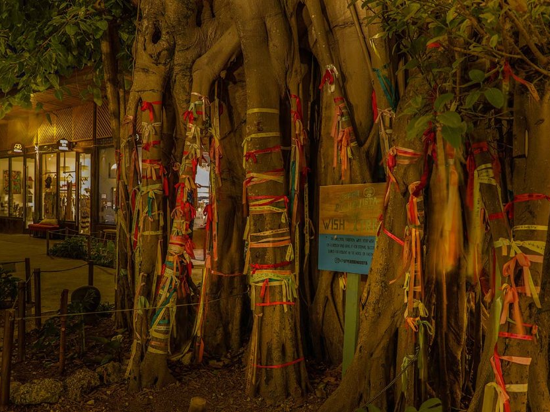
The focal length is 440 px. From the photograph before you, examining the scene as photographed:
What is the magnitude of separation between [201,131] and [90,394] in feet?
7.81

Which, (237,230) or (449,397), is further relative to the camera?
(237,230)

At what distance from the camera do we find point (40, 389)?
3.36m

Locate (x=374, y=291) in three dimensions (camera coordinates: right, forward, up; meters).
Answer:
(0.66, 3.00, -0.57)

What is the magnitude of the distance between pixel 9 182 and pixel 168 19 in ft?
56.6

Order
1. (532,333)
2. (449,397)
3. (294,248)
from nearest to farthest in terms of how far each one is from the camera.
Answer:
1. (532,333)
2. (449,397)
3. (294,248)

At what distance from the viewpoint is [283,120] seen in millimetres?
3967

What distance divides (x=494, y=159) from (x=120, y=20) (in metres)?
4.51

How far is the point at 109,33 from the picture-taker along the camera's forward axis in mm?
5346

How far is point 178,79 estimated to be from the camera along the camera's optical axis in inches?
166

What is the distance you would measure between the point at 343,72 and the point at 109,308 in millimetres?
4338

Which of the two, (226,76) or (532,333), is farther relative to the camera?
(226,76)

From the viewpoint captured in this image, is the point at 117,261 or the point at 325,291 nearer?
the point at 325,291

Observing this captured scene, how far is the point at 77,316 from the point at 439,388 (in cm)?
378

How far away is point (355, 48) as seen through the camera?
3600mm

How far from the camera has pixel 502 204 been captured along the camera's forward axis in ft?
9.13

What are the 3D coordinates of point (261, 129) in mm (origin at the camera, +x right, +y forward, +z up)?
(-106, 3493, 604)

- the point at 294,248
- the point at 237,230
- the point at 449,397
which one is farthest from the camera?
the point at 237,230

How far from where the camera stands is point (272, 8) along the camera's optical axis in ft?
12.2

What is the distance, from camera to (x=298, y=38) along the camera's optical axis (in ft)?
13.4

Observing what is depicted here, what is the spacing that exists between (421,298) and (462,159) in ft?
3.05

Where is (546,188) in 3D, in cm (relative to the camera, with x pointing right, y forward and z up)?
(139, 234, 9)

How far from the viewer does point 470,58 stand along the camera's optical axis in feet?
9.35
